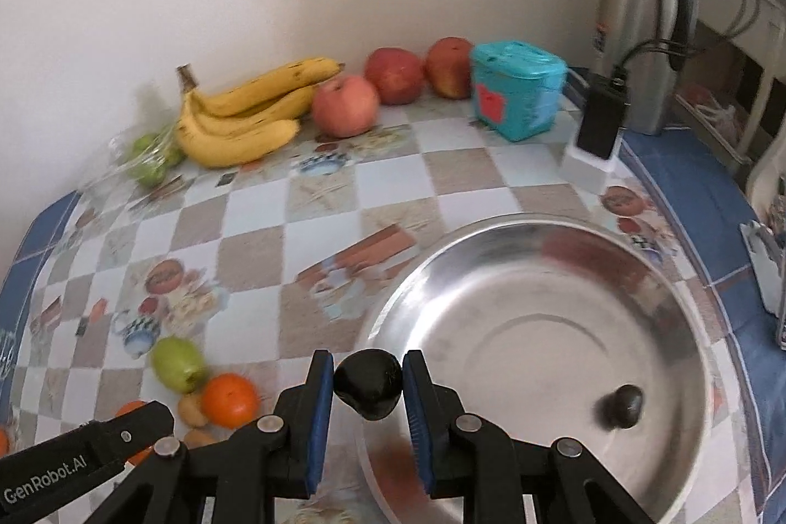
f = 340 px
Tell me how wide the glossy black fruit is.
Options: 1.0 in | 1.7 in | 2.7 in
Answer:
1.0 in
camera to the teal box distance pls
Options: 4.8 in | 9.8 in | 20.0 in | 40.9 in
Answer:
9.8 in
What is the distance between the glossy black fruit at pixel (369,384) and the teal box at pixel (517,88), measured point to point?
Options: 18.8 in | 11.1 in
Answer:
11.1 in
Compare the steel bowl with the glossy black fruit: which one is closer to the camera?
Options: the steel bowl | the glossy black fruit
Answer:
the glossy black fruit
